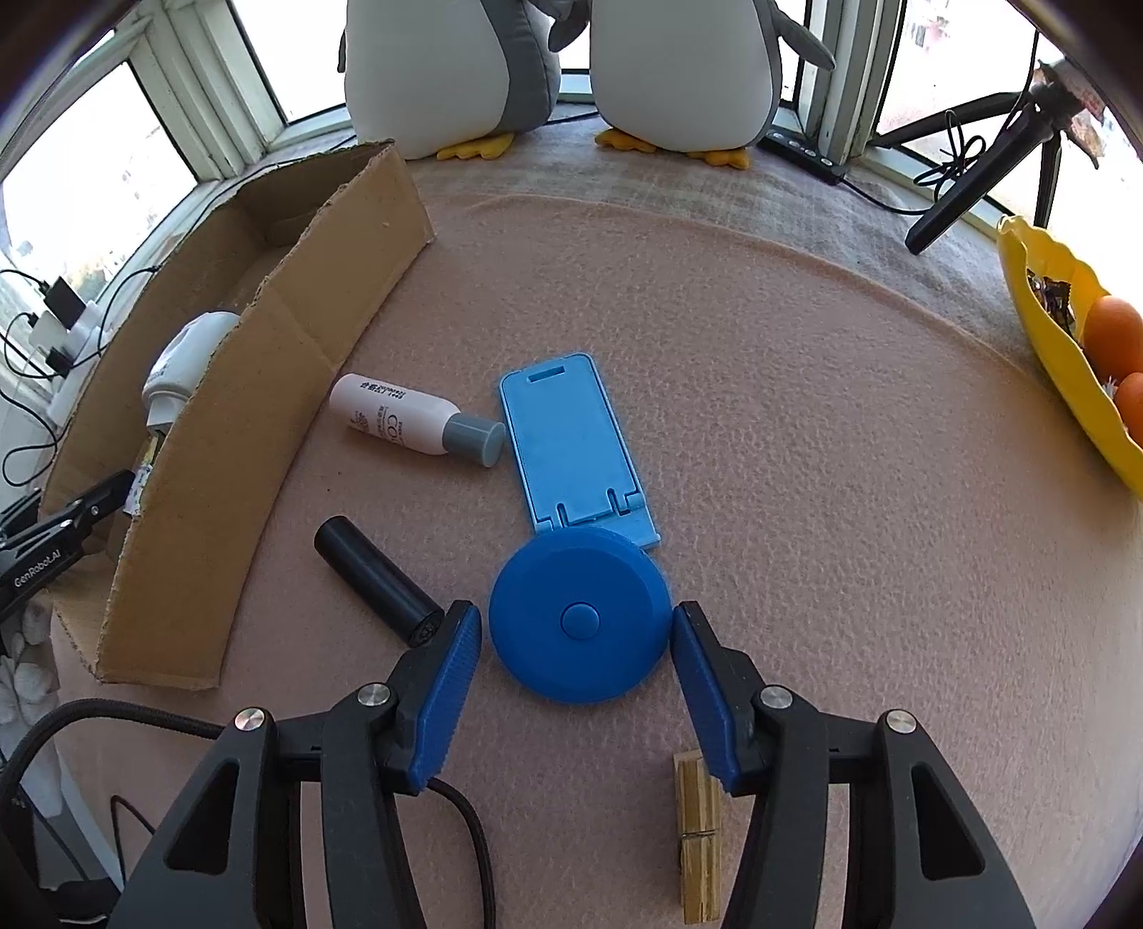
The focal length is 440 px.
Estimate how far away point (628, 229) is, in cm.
19.2
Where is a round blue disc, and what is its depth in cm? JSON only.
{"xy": [577, 607], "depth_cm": 11.3}
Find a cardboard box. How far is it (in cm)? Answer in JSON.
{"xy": [335, 227], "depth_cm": 13.2}
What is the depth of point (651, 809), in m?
0.108
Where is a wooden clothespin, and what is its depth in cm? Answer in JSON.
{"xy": [696, 792], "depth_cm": 9.9}
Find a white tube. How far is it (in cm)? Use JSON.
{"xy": [406, 417], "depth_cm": 14.1}
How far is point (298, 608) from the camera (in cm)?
13.9
